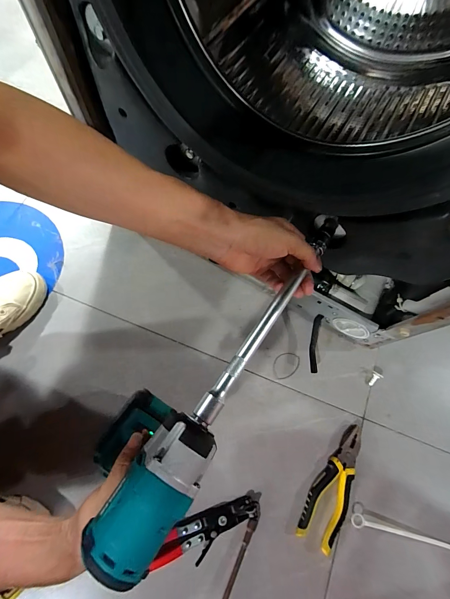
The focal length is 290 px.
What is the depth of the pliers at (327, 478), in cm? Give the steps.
Edge pixels: (360, 426), (320, 549)
Actual size across the view ≈ 21.0 cm
Apparent size = √((360 − 320)² + (549 − 426)²) = 129 px
Distance = focal length × actual size / apparent size = 290 × 21.0 / 129 = 47.2 cm
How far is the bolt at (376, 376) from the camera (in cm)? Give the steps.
Edge pixels: (378, 367), (370, 387)
Actual size across the view ≈ 4.0 cm
Apparent size = √((378 − 370)² + (387 − 367)²) = 22 px
Distance = focal length × actual size / apparent size = 290 × 4.0 / 22 = 52.7 cm
